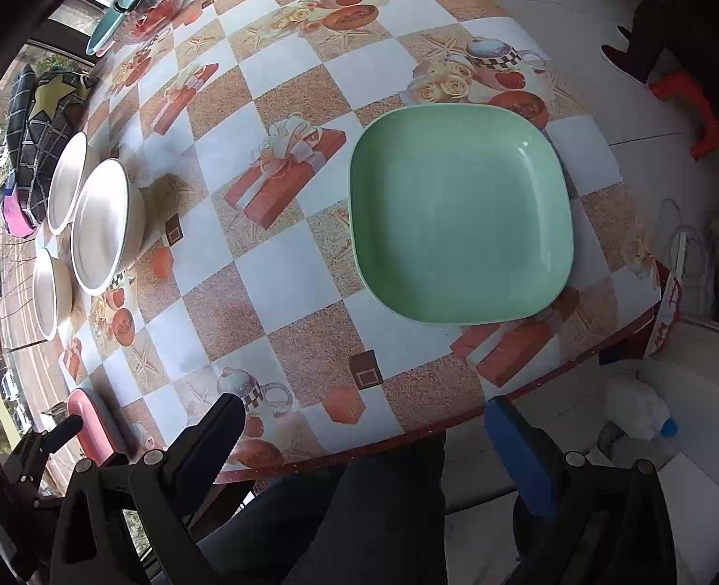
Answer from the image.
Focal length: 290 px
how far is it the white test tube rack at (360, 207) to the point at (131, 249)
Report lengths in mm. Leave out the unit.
not in this picture
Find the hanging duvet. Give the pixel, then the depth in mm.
no hanging duvet in this image
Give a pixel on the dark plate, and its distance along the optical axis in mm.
no dark plate in this image
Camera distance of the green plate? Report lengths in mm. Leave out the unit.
178
